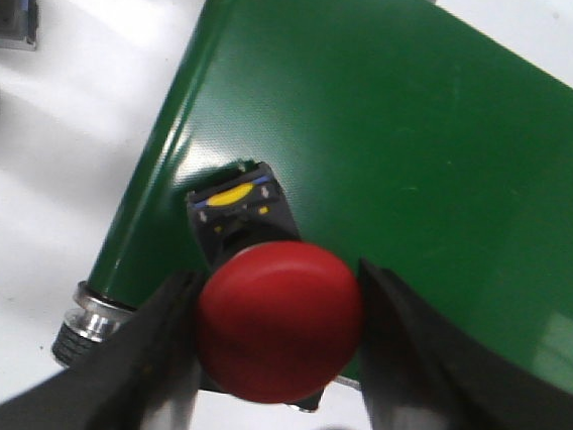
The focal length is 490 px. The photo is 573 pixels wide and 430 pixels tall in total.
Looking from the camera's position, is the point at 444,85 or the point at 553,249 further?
the point at 553,249

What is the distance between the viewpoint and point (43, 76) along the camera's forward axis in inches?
8.60

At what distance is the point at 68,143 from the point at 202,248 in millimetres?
109

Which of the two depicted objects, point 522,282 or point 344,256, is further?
point 522,282

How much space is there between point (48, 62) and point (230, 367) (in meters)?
0.175

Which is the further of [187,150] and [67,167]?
[67,167]

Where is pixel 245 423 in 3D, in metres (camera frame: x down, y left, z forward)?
(0.110, 0.022, 0.270)

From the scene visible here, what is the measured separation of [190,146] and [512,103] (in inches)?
5.36

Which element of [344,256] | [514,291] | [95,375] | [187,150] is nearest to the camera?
[95,375]

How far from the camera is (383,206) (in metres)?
0.199

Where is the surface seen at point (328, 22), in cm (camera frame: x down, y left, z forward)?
(-7.2, -1.6, 18.3)

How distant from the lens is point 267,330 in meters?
0.110

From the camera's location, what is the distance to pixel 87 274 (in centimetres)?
23.6

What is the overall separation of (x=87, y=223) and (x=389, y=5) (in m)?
0.164

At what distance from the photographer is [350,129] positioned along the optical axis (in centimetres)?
19.1

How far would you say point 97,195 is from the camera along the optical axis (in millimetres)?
232

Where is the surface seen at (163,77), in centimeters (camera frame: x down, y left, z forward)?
(-6.6, 5.9, 23.4)

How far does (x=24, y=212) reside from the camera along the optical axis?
0.224 metres

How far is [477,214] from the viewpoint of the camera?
212mm

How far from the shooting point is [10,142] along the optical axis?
218 mm

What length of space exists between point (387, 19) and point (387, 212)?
0.075 meters

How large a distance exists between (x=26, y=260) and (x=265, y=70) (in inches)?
5.62

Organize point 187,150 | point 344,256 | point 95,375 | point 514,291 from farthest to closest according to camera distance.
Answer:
point 514,291
point 344,256
point 187,150
point 95,375
